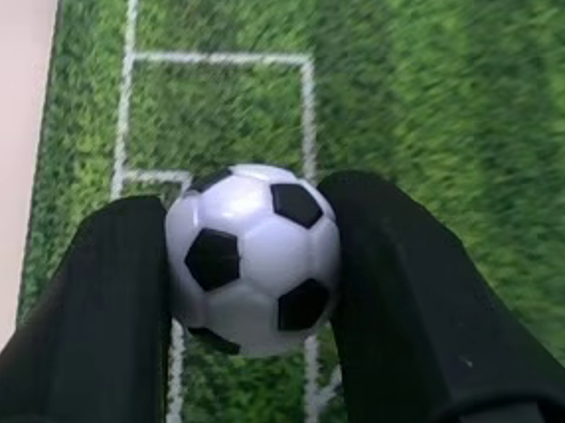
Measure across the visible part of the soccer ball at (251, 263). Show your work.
Actual span: about 2.2 cm
Endpoints: (251, 165), (251, 356)
Apparent span = 356 - 165 = 191 px
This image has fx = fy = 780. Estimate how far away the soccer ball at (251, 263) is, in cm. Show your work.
Depth = focal length * actual span / apparent span = 780 * 2.2 / 191 = 9.0 cm
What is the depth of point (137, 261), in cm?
7.9
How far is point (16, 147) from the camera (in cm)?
13.5
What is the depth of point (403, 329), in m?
0.068
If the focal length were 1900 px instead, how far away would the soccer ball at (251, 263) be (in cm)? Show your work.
Depth = focal length * actual span / apparent span = 1900 * 2.2 / 191 = 21.9 cm
